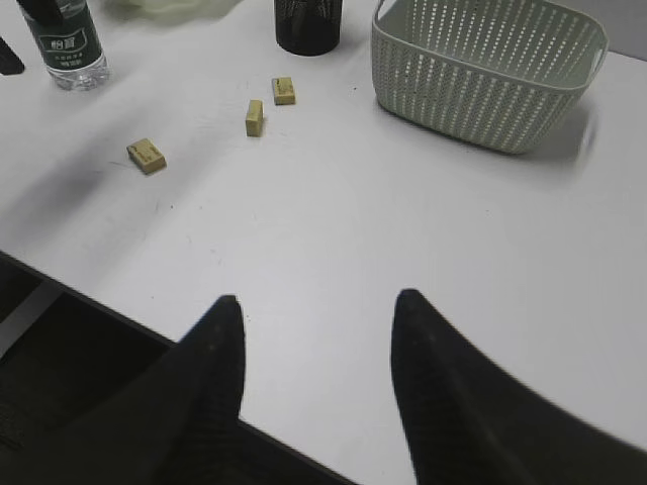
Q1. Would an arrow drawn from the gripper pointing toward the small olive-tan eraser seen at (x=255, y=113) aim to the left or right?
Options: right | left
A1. left

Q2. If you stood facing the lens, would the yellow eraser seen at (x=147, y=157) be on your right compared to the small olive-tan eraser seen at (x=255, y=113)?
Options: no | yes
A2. yes

